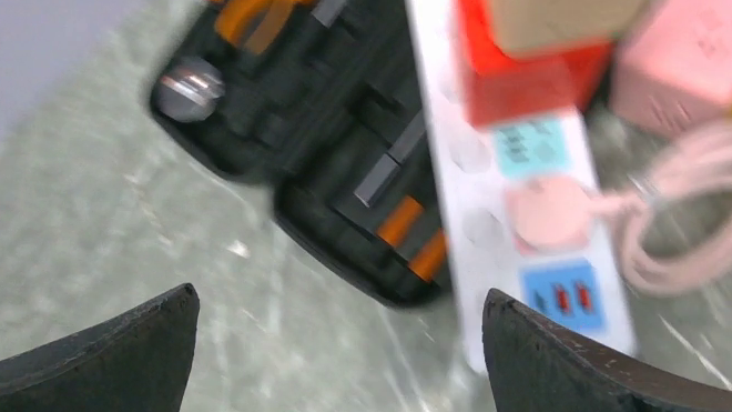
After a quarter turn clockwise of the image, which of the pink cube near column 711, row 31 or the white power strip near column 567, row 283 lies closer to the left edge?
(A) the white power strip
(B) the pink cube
(A) the white power strip
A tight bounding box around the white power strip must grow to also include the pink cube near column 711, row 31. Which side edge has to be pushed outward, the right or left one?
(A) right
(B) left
(A) right
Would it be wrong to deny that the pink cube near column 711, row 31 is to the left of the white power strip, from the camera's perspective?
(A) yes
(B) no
(B) no
